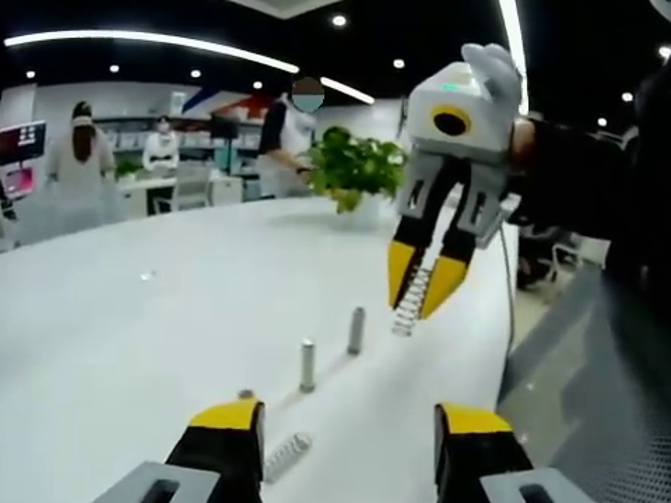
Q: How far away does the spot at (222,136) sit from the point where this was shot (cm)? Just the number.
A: 436.1
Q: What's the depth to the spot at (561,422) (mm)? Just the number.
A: 164
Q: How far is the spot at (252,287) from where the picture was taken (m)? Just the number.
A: 0.497
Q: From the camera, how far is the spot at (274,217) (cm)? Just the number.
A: 110.8
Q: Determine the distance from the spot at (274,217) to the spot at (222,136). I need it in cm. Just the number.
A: 404.0
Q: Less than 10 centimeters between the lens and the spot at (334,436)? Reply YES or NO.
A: NO
